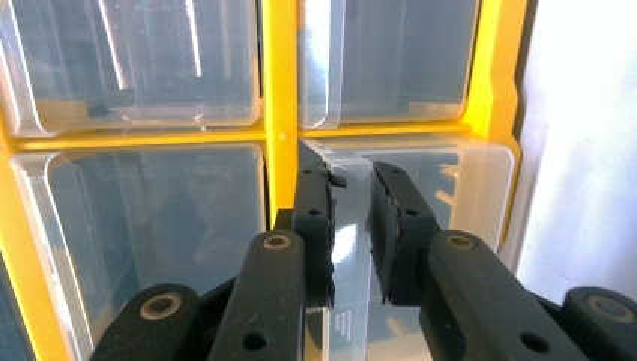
### Okay, pixel 63,63 versus pixel 574,190: which one's closer to the camera?
pixel 63,63

### If you stretched a string from pixel 214,221 straight to pixel 63,63, how long would it be?
roughly 7.4 cm

### Please identify which of pixel 114,32 and pixel 433,69 is nearest the camera.
pixel 114,32

### What's the depth to pixel 27,304?
roughly 11.9 cm

### I'd like the distance from the camera to pixel 214,221.
roughly 13.6 cm

### distance from pixel 433,69 to pixel 27,304?
roughly 18.5 cm

